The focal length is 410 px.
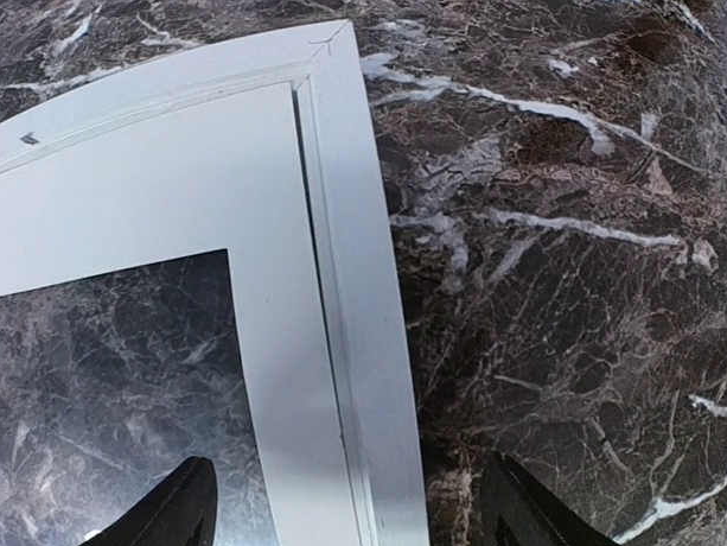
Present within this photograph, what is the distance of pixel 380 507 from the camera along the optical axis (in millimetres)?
104

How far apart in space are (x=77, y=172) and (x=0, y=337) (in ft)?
0.25

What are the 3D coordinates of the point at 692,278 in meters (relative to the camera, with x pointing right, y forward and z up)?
(0.127, 0.122, -0.002)

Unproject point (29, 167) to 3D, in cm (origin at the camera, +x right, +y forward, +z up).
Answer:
(-13.5, 12.2, 4.3)

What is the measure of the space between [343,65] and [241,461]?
0.13 m

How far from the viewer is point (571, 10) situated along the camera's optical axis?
132 mm

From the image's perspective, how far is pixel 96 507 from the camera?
113 millimetres

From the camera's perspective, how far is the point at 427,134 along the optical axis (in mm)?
126

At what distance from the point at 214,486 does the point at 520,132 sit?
5.66 inches

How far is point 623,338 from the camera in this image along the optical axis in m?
0.12

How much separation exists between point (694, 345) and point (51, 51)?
303mm

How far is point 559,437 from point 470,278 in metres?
0.06

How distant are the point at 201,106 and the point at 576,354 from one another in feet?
0.49

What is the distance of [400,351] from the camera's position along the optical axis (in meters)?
0.10

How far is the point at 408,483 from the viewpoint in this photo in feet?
0.34

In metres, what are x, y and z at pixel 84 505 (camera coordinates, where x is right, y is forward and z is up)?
(-0.106, 0.113, -0.089)

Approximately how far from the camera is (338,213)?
0.12 metres

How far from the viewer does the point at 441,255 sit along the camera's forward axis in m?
0.12
